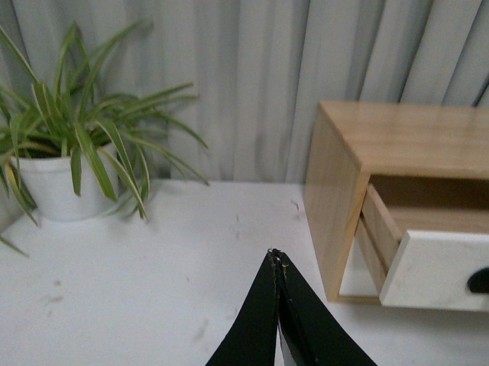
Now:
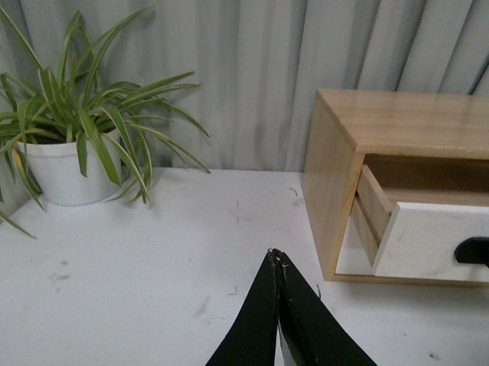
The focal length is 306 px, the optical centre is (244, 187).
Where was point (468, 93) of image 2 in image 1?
[473, 104]
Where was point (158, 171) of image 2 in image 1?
[156, 184]
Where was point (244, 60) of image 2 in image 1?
[244, 71]
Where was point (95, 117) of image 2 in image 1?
[91, 131]
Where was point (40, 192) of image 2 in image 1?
[34, 206]
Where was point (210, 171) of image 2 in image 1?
[209, 184]
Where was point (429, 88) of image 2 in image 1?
[433, 99]
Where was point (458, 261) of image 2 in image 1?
[471, 291]
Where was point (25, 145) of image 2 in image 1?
[18, 160]
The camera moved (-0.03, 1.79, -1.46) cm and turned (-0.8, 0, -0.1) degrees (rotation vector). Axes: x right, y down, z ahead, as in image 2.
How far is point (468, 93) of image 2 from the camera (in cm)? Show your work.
Match in image 1: (473, 104)
Lens distortion: small
With the camera's turn undone = (473, 104) rotated by (0.8, 0, 0.1) degrees = (474, 100)
Disparity in y = 100 − 93 = 7 px, too small to triangulate
Depth by eye ≈ 58.3 cm
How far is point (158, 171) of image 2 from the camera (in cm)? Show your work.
Match in image 1: (156, 184)
Lens distortion: small
With the camera's turn undone = (156, 184) rotated by (0.8, 0, 0.1) degrees = (156, 180)
Disparity in y = 180 − 171 = 9 px, too small to triangulate
Depth by eye ≈ 69.3 cm
